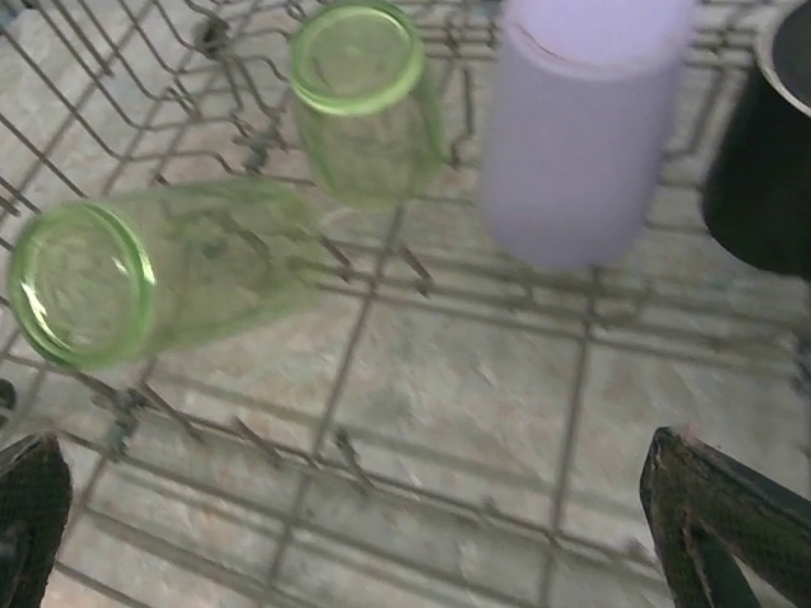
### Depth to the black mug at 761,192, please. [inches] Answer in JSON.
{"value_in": 9.1}

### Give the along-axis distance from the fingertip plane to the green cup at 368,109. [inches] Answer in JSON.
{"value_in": 7.7}

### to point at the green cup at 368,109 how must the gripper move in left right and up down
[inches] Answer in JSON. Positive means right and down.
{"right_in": 0.3, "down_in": -0.5}

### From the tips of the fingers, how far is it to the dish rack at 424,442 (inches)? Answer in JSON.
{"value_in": 8.6}

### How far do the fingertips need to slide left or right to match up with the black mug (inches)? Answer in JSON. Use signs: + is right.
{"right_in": 6.3}

